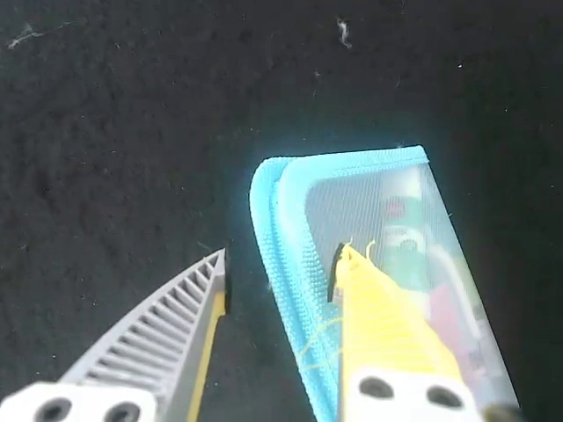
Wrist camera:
How much distance separates the camera from point x=318, y=124?
[A] 0.231 metres [B] 0.158 metres
A
From this vantage point, how far off is the blue pouch at x=387, y=198?
[A] 0.344 metres [B] 0.189 metres
B
Now find how far the blue pouch at x=387, y=198 is from point x=94, y=95.
[A] 0.191 metres [B] 0.392 metres
A
What distance separates point x=440, y=93 from the camera?
[A] 0.231 metres [B] 0.111 metres
A
Give me the range from the camera to point x=113, y=153.
[A] 0.245 metres [B] 0.128 metres
A
What's the difference between how far point x=94, y=95 is and how far point x=171, y=330 is from the camera?
[A] 0.523 metres [B] 0.287 metres [C] 0.158 metres
C
